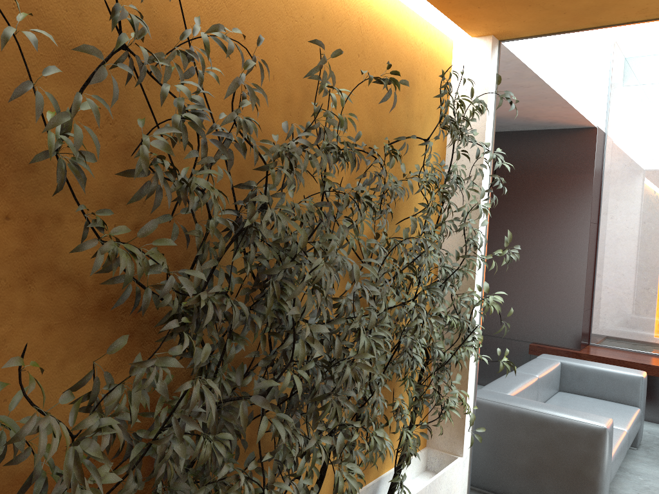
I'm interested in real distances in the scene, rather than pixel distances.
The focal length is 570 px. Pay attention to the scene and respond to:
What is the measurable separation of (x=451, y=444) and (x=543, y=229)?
138 inches

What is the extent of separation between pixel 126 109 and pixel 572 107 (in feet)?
15.0

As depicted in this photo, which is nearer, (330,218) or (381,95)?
(330,218)

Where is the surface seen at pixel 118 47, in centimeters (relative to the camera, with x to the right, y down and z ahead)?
(-53, -50, 144)

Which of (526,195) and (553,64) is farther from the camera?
(526,195)

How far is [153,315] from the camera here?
1.87m

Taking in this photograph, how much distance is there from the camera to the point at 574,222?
6174mm

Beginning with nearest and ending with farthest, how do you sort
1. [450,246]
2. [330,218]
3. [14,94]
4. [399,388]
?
1. [14,94]
2. [330,218]
3. [399,388]
4. [450,246]

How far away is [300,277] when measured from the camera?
6.15 feet

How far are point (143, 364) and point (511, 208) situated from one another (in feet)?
19.3

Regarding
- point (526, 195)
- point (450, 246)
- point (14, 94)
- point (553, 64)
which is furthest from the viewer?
point (526, 195)

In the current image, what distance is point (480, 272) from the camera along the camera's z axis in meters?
3.57

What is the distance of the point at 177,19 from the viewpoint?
1.86m

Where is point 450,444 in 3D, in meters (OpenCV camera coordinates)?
(0.76, 1.25, 3.60)

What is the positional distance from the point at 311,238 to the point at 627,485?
3.61 meters

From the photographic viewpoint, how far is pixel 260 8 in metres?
2.17

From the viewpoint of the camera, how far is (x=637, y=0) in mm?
2837

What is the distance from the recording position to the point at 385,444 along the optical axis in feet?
8.08

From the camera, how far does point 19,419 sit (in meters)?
1.53

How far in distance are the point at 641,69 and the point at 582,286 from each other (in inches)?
97.2

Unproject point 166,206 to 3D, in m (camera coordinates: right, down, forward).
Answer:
(-0.54, -0.13, 1.88)

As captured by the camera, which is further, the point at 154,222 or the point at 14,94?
the point at 154,222

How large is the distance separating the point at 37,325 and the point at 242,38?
4.01ft
